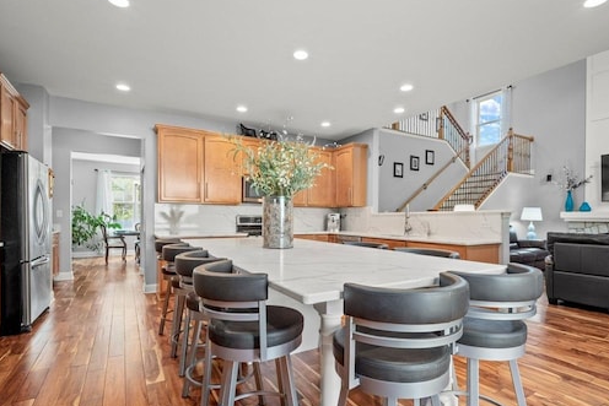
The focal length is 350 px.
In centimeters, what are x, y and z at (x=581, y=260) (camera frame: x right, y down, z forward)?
(331, 70, 408)

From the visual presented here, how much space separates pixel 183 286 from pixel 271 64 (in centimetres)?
252

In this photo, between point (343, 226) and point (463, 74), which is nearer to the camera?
point (463, 74)

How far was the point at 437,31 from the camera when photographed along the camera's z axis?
2991 mm

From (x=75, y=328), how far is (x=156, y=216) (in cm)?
210

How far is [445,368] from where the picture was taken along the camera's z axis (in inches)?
45.9

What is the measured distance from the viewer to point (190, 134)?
528 cm

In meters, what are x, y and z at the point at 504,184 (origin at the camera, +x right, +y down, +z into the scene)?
(4.73, -0.42, 8.25)

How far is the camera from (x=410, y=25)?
2902 mm

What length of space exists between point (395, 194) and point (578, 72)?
473 centimetres

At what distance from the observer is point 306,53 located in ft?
11.2

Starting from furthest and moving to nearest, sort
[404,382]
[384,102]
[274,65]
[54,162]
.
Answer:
1. [54,162]
2. [384,102]
3. [274,65]
4. [404,382]

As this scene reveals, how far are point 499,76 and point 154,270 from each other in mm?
5058

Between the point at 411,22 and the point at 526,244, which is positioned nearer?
the point at 411,22

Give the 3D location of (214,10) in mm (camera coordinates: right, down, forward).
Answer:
(-672, -1436, 2753)

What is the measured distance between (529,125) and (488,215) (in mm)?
5924

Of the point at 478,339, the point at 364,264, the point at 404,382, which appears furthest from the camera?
the point at 364,264

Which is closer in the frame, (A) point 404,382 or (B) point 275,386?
(A) point 404,382

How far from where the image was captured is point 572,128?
758 centimetres

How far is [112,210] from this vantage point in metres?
10.0

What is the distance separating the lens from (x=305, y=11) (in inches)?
108

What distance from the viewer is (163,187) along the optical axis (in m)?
5.09

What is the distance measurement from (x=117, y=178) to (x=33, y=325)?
7441 millimetres
